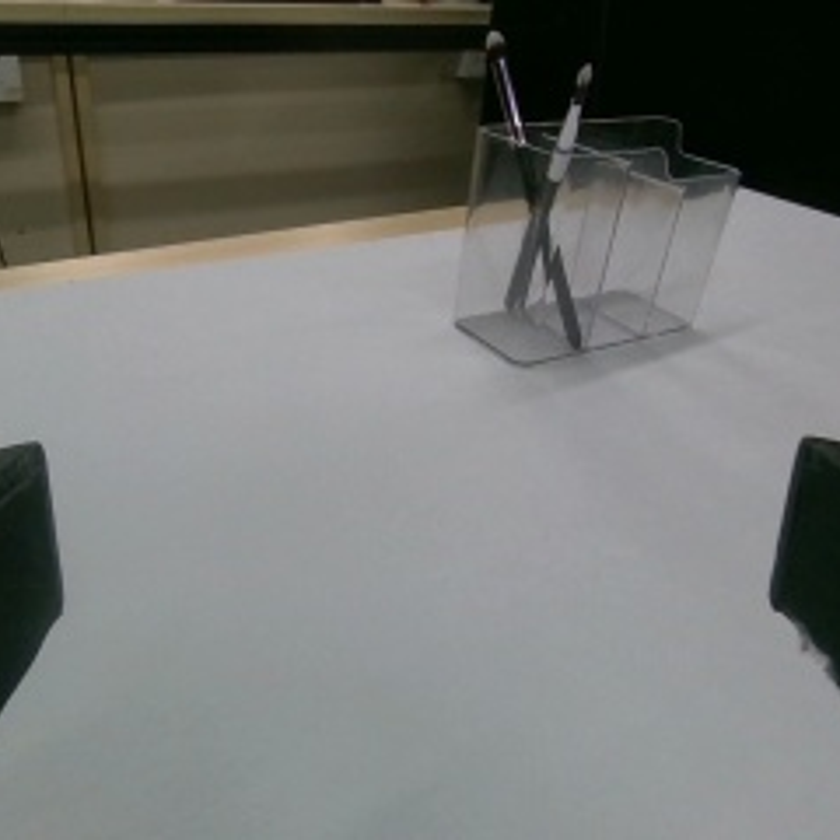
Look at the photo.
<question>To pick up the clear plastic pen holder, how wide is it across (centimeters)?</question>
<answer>13.2 centimeters</answer>
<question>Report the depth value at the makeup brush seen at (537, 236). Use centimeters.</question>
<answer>33.6 centimeters</answer>
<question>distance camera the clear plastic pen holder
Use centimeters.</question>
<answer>35.6 centimeters</answer>
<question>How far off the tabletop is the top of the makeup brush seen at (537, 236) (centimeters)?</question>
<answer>11.8 centimeters</answer>
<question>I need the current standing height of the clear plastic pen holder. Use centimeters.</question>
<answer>9.6 centimeters</answer>
